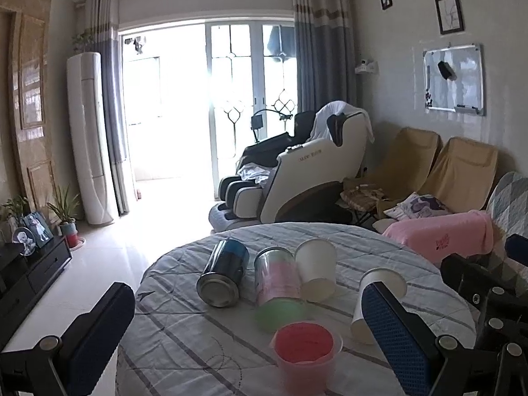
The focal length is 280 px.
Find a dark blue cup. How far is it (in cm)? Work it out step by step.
Position in the image: (224, 273)
Edge pixels: (204, 268), (243, 277)
Apparent span = sqrt((243 - 204)^2 + (277 - 268)^2) = 40 px
True span: about 5.9 cm
Distance from the camera = focal length * true span / apparent span = 280 * 5.9 / 40 = 41.3 cm
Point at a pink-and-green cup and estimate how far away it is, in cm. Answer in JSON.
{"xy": [279, 290], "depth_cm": 32.8}
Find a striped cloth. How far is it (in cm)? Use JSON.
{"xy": [208, 384], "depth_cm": 25.4}
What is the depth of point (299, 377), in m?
0.217
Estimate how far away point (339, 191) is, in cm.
206.1
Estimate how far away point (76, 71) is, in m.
1.948
